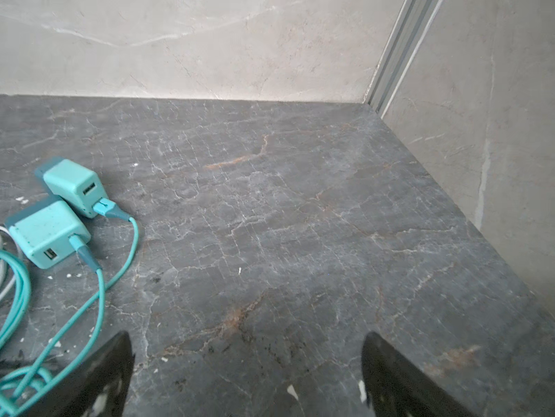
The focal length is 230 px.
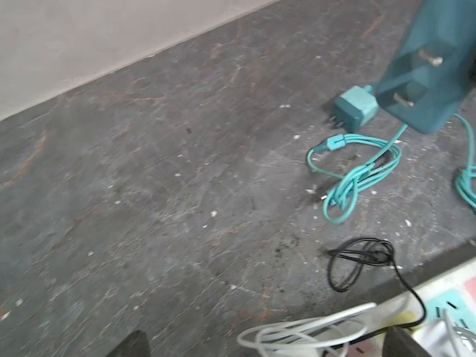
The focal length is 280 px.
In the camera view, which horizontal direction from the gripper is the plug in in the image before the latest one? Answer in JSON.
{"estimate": "left"}
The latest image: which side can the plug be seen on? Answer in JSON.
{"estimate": "right"}
